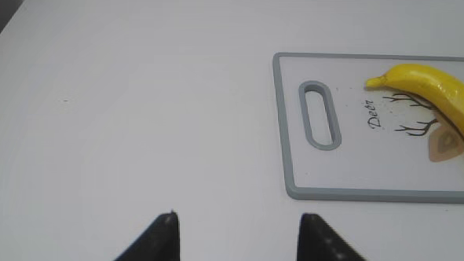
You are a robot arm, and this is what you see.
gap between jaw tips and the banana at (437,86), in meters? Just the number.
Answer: 0.418
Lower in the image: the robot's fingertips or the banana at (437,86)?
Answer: the robot's fingertips
